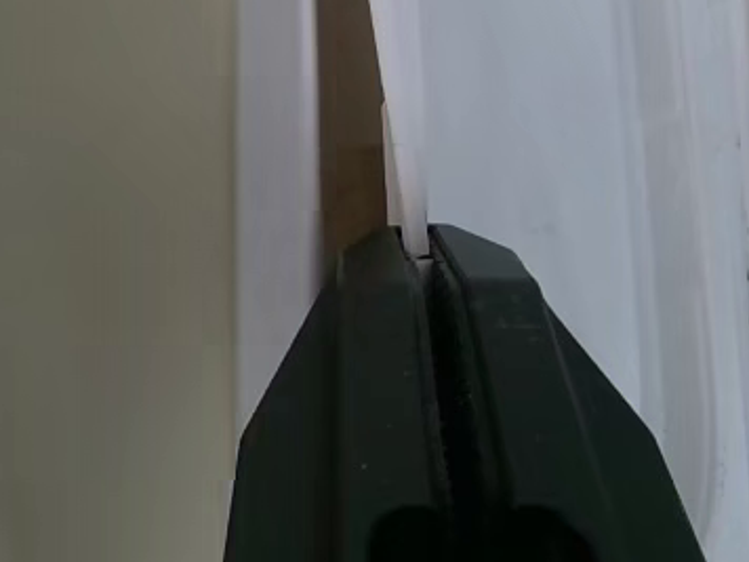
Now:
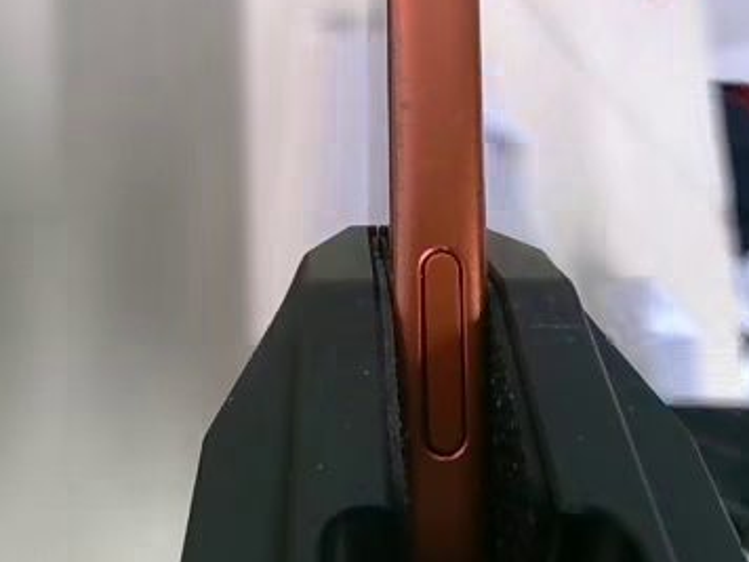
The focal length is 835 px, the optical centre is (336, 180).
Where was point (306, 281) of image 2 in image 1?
on the gripper
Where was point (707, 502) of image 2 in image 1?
on the gripper
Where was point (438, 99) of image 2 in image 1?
moved
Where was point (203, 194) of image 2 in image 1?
[117, 32]
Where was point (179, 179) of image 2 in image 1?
[68, 15]
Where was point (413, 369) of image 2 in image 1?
on the gripper
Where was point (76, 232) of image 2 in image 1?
out of view
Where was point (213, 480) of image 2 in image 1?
on the gripper
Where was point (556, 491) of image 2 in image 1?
on the gripper
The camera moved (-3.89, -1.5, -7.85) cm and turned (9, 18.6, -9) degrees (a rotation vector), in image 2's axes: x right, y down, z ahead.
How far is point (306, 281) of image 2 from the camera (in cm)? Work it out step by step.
Match in image 1: it moves with the camera, so can't triangulate
Estimated depth ≈ 7.9 cm
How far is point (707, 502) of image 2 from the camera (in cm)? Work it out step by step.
Match in image 1: it moves with the camera, so can't triangulate
Estimated depth ≈ 6.0 cm
